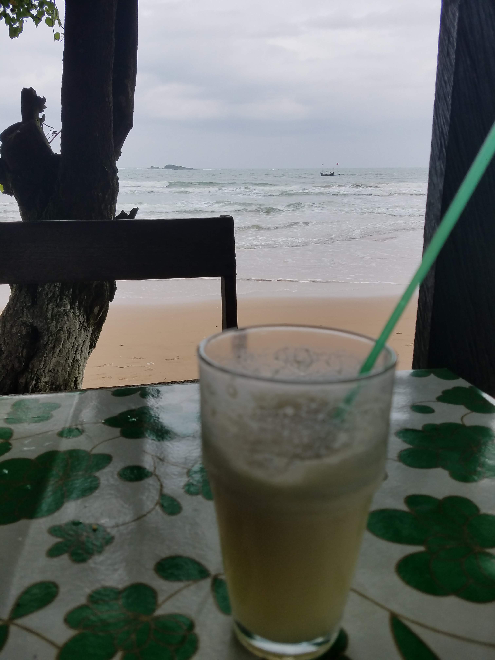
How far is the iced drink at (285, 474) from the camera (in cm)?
24.5
